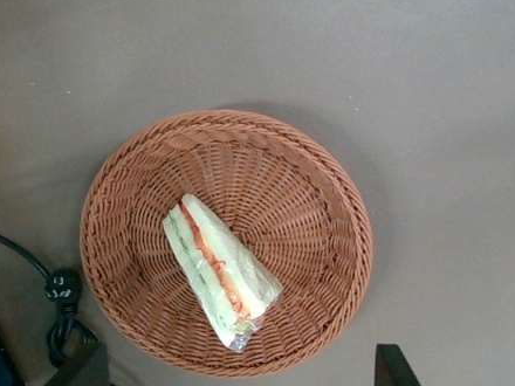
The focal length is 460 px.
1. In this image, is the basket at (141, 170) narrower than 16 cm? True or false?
false
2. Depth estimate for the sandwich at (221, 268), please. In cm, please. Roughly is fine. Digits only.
42
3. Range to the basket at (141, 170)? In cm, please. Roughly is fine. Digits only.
45
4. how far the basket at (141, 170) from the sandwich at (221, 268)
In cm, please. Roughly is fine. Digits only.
13
